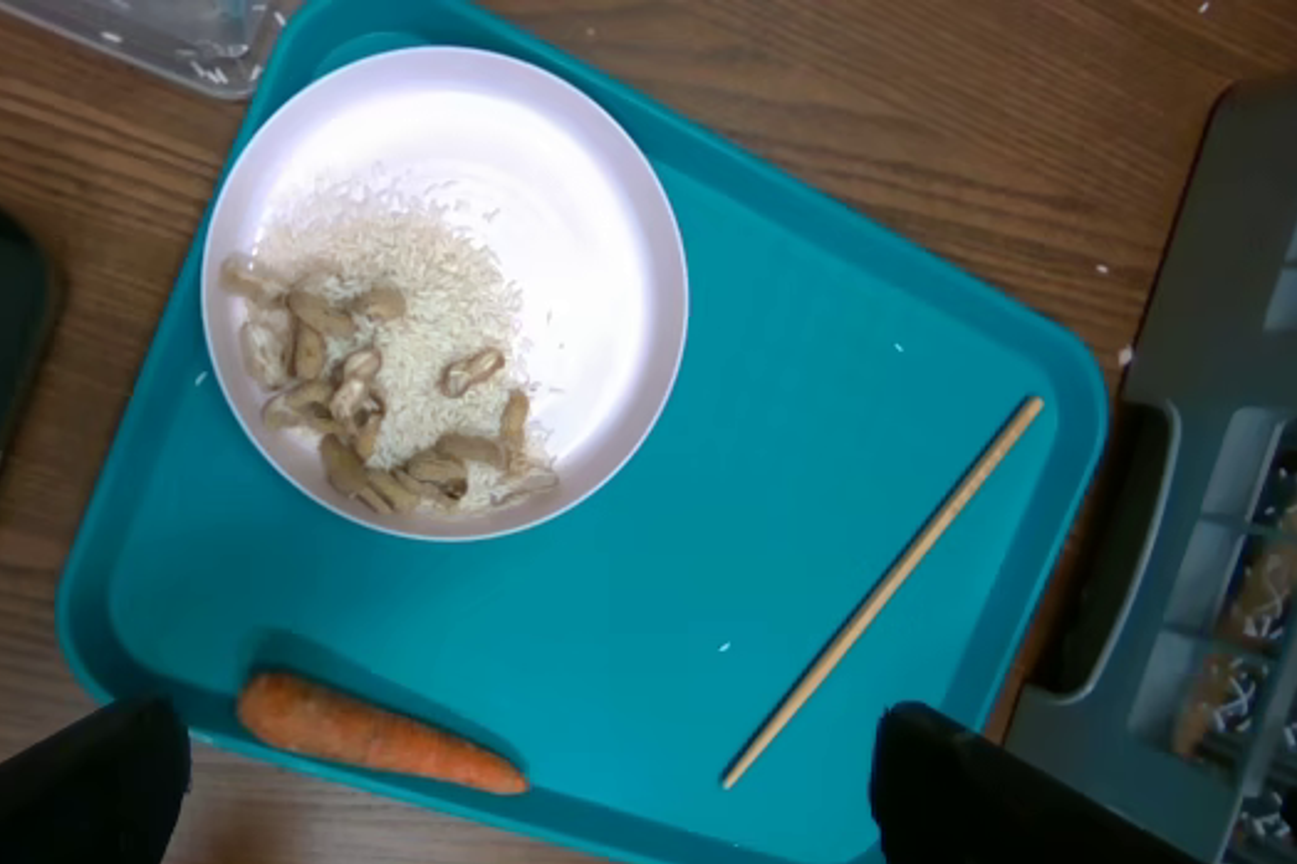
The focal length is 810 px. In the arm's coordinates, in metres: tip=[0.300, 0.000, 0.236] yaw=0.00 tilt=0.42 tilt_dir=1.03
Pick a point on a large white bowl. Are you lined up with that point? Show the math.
Large white bowl: pixel (456, 112)
Going straight down, the gripper lands at: (399, 477)
Error right in the image ≈ 0.023 m
Error up in the image ≈ 0.140 m
Image right, in the arm's axes = (cos(yaw), sin(yaw)) = (cos(0.00), sin(0.00)) = (1.000, 0.000)
Image up, in the arm's axes = (-sin(yaw), cos(yaw)) = (0.000, 1.000)
Move = error right × image right + error up × image up = 0.023 × (1.000, 0.000) + 0.140 × (0.000, 1.000) = (0.023, 0.140) m
Target = tip + move = (0.300, 0.000) + (0.023, 0.140) = (0.323, 0.140) m
Length of the move = √(0.023² + 0.140²) = 0.142 m
Lined up (within 0.02 m)? 0.142 ≥ 0.02, so no
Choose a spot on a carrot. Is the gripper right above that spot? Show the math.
Carrot: pixel (300, 716)
Going straight down, the gripper lands at: (399, 477)
Error right in the image ≈ -0.038 m
Error up in the image ≈ -0.092 m
Image right, in the arm's axes = (cos(yaw), sin(yaw)) = (cos(0.00), sin(0.00)) = (1.000, 0.000)
Image up, in the arm's axes = (-sin(yaw), cos(yaw)) = (0.000, 1.000)
Move = error right × image right + error up × image up = -0.038 × (1.000, 0.000) + (-0.092) × (0.000, 1.000) = (-0.038, -0.092) m
Target = tip + move = (0.300, 0.000) + (-0.038, -0.092) = (0.262, -0.092) m
Length of the move = √((-0.038)² + (-0.092)²) = 0.100 m
Lined up (within 0.02 m)? 0.100 ≥ 0.02, so no
